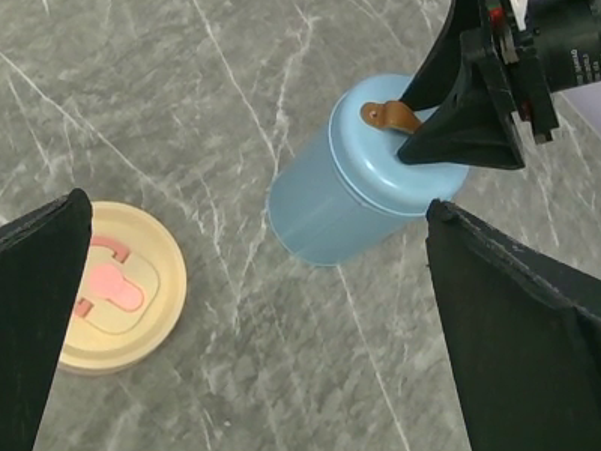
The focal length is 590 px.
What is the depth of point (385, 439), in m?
0.489
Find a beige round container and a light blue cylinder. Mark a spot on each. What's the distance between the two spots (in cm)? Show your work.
Beige round container: at (129, 301), depth ≈ 40.3 cm
Light blue cylinder: at (347, 193), depth ≈ 42.5 cm
Difference across the image ≈ 16.8 cm
Depth difference = 42.5 - 40.3 = 2.2 cm
Distance = sqrt(difference across the image^2 + depth difference^2) = sqrt(16.8^2 + 2.2^2) = 16.9 cm
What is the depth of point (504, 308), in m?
0.099
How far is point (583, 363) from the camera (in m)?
0.073
